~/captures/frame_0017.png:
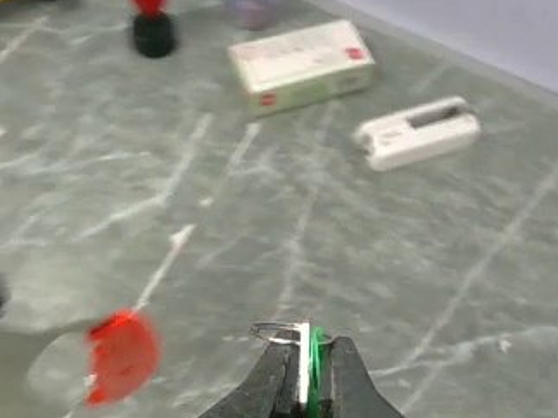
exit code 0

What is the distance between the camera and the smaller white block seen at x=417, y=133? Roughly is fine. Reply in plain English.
Approximately 567 millimeters.
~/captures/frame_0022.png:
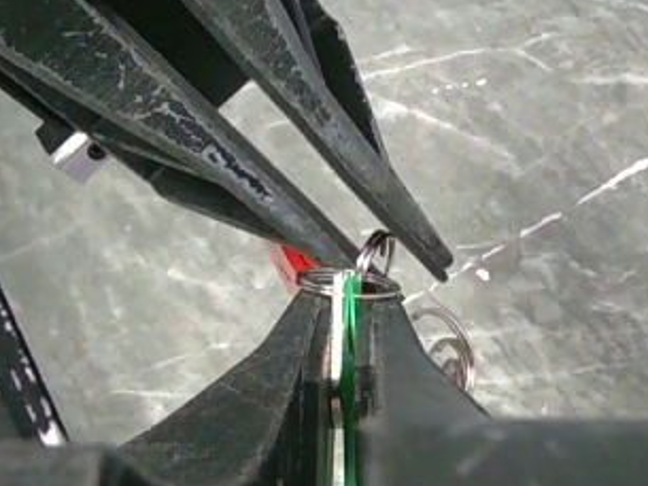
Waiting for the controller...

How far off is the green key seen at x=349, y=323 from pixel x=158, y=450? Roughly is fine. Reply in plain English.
~56 millimeters
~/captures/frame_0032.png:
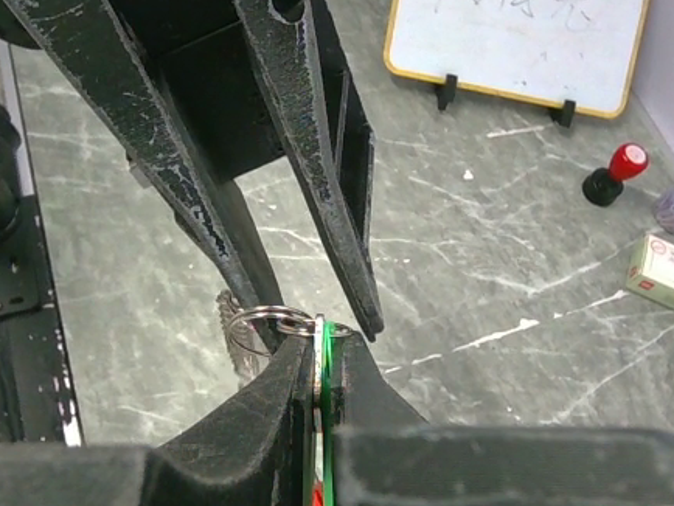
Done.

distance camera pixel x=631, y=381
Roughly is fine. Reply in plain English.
Approximately 596 millimeters.
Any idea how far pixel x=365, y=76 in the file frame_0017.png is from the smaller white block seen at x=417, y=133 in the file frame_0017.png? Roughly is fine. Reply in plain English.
About 77 millimeters, straight-line.
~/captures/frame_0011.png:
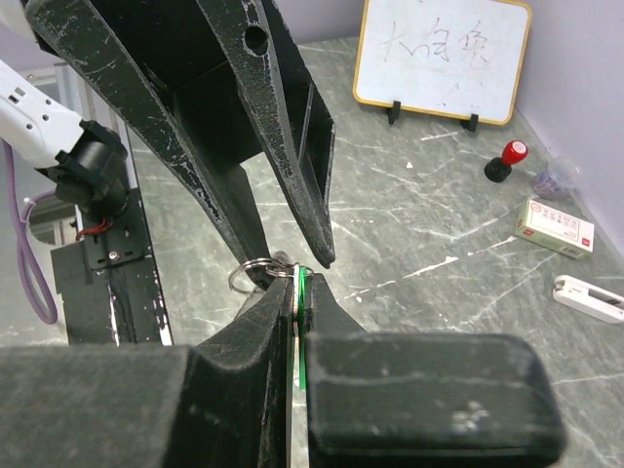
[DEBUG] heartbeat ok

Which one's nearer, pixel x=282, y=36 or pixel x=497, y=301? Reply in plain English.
Pixel x=282, y=36 is closest.
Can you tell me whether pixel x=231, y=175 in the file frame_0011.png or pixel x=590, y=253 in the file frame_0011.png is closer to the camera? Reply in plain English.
The closer one is pixel x=231, y=175 in the file frame_0011.png.
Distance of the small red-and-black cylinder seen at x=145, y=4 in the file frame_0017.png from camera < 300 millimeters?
nope
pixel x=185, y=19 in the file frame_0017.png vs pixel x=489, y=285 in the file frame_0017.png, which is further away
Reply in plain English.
Pixel x=185, y=19 in the file frame_0017.png is deeper.
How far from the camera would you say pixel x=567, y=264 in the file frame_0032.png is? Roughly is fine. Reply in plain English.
That's 646 millimeters.
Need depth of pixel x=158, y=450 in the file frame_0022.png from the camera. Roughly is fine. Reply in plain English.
The depth is 78 millimeters.
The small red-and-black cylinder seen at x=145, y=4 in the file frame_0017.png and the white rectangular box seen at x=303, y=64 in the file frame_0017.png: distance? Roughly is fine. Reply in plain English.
roughly 137 millimeters
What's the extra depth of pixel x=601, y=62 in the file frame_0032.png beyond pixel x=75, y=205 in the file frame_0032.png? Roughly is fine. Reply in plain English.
Approximately 132 millimeters.
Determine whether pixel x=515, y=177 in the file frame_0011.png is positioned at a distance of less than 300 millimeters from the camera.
nope
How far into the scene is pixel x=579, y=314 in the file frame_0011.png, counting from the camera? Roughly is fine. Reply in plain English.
About 587 millimeters from the camera.
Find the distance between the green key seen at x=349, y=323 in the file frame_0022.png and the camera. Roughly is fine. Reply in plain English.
The camera is 131 millimeters from the green key seen at x=349, y=323 in the file frame_0022.png.
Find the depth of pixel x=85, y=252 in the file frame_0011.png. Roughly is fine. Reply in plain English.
Around 516 millimeters.
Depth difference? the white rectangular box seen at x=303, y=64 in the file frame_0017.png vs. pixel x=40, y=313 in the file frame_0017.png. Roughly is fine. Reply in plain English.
My estimate is 91 millimeters.
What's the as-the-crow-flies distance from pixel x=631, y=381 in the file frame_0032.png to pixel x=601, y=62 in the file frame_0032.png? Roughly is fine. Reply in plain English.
Looks like 373 millimeters.
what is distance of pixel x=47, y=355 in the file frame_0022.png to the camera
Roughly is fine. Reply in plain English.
Pixel x=47, y=355 in the file frame_0022.png sits about 500 millimeters away.
